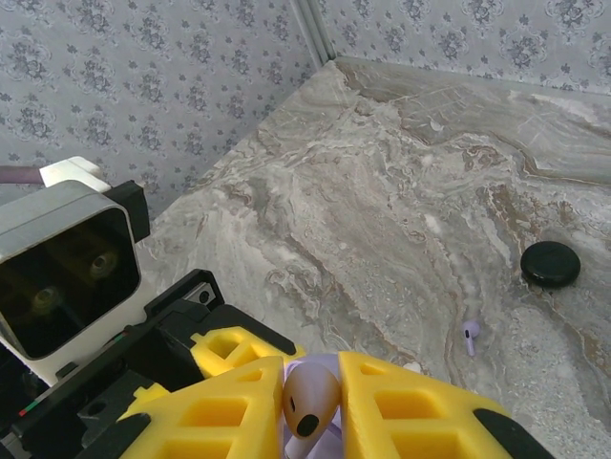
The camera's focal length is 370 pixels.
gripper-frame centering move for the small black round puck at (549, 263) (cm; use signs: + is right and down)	[+22.9, +11.1]
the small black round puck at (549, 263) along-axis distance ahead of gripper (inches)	9.2
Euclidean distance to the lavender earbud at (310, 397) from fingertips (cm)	1.0
